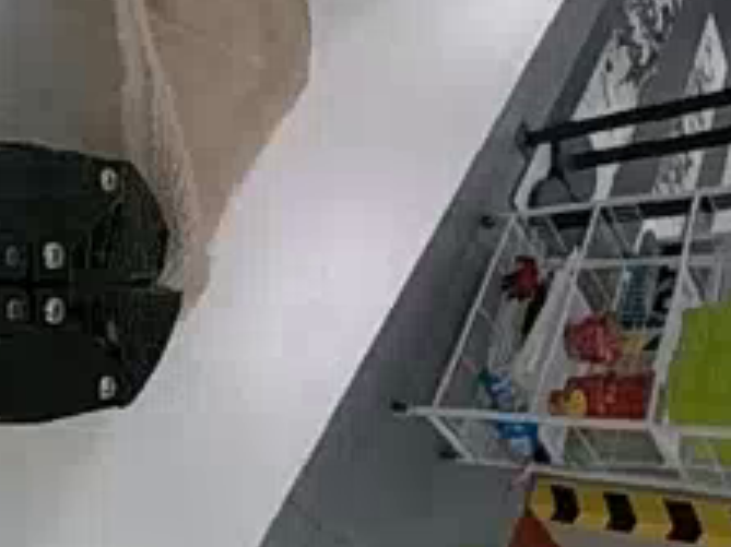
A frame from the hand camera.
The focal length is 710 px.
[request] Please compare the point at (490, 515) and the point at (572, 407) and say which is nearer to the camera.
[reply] The point at (572, 407) is closer.
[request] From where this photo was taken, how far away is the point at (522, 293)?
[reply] 203 centimeters or so.
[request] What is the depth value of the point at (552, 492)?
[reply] Roughly 224 centimeters from the viewpoint.
